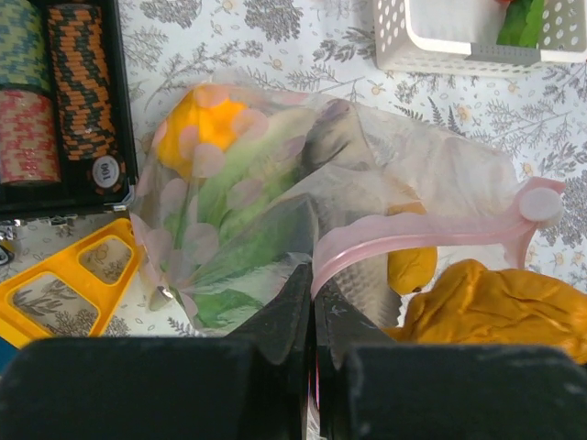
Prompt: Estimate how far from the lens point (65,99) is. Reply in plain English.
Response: The depth is 32 centimetres.

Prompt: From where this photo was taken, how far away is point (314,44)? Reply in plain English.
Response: About 41 centimetres.

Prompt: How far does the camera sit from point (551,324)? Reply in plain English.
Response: 10 centimetres.

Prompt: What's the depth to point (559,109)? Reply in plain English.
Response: The camera is 47 centimetres from point (559,109).

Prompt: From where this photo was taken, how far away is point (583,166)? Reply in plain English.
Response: The camera is 47 centimetres from point (583,166).

